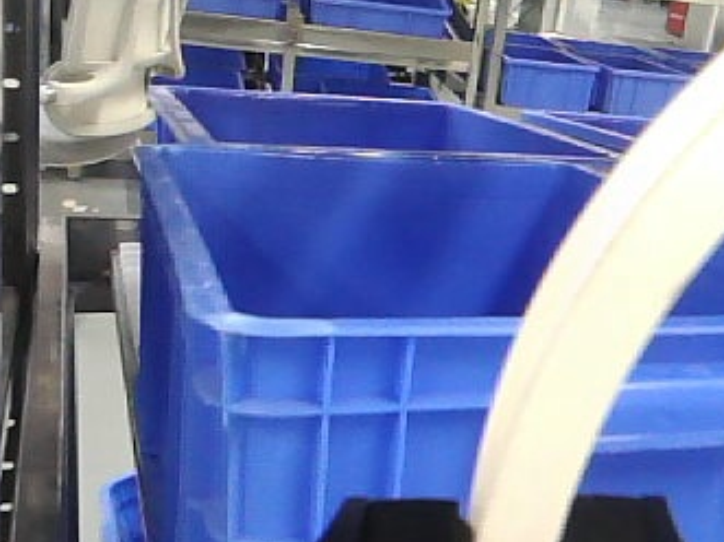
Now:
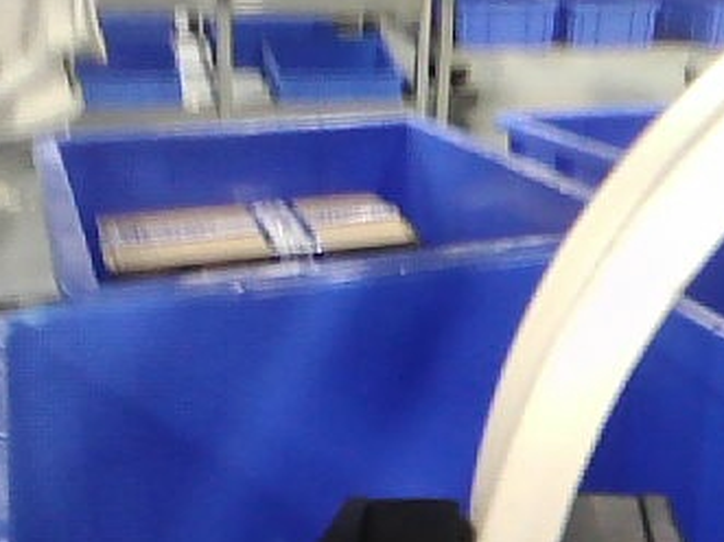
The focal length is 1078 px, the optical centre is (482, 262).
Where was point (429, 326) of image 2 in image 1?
[450, 204]
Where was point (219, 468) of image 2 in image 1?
[285, 288]
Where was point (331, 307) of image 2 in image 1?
[379, 175]
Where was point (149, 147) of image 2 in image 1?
[236, 102]
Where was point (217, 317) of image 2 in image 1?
[296, 171]
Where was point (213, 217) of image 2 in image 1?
hidden
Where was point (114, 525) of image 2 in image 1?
hidden
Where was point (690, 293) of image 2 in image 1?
hidden
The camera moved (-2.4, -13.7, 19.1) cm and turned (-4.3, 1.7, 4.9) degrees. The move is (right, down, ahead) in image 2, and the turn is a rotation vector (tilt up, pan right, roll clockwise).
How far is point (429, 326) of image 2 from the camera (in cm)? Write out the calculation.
Same point in image 1: (450, 204)
Lens distortion: small
With the camera's turn undone = (450, 204) rotated by (4.3, -1.7, -4.9) degrees = (409, 127)
Shift in y = 127 − 326 = -199 px
Pixels from centre = 127 − 262 = -135 px
Depth = (focal length × move down − pixels from centre × move ahead) ÷ shift = (1078 × (-13.7) − (-135) × 19.1) ÷ (-199) = (-14768.6 − (-2578.5)) ÷ (-199) = -12190.1 ÷ (-199) = 61.3 cm
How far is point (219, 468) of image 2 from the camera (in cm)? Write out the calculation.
Same point in image 1: (285, 288)
Lens distortion: small
With the camera's turn undone = (285, 288) rotated by (4.3, -1.7, -4.9) degrees = (251, 225)
Shift in y = 225 − 468 = -243 px
Pixels from centre = 225 − 262 = -37 px
Depth = (focal length × move down − pixels from centre × move ahead) ÷ shift = (1078 × (-13.7) − (-37) × 19.1) ÷ (-243) = (-14768.6 − (-706.7)) ÷ (-243) = -14061.9 ÷ (-243) = 57.9 cm
